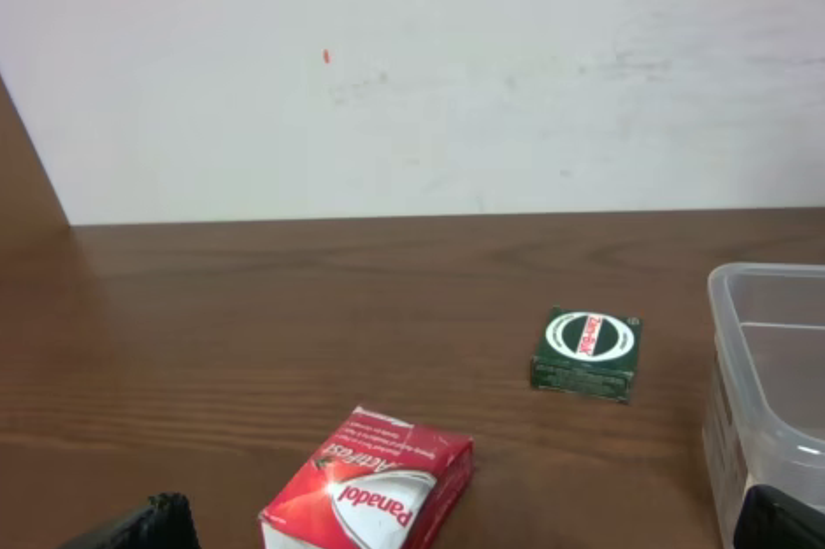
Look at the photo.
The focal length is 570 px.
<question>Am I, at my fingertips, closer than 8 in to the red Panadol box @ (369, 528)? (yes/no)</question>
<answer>Yes.</answer>
